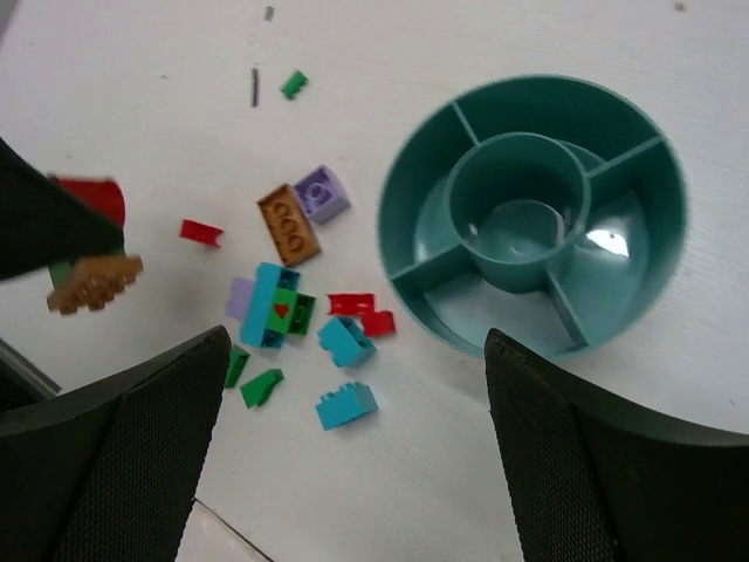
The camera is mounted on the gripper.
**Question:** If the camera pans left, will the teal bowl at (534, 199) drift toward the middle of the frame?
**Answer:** no

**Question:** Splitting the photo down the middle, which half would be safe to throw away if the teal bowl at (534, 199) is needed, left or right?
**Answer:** left

